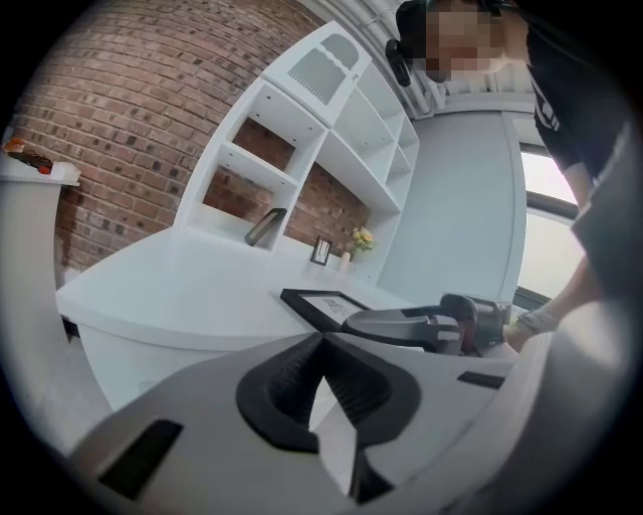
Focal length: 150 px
Operator: Find the distance between the spot at [356, 125] and the camera. Tell me briefly.
Robot: 26.7 inches, roughly.
Operator: Find the distance between the spot at [268, 182] and the camera. Tell me briefly.
Robot: 19.8 inches, roughly.
Operator: Find the distance between the spot at [404, 302] and the camera. Tell me briefly.
Robot: 27.4 inches, roughly.
Operator: Find the distance between the spot at [401, 148] and the camera. Tell me briefly.
Robot: 37.1 inches, roughly.
Operator: Find the distance between the spot at [272, 118] and the camera. Tell me briefly.
Robot: 17.2 inches, roughly.
Operator: Find the distance between the spot at [246, 126] and the camera. Tell me briefly.
Robot: 20.2 inches, roughly.
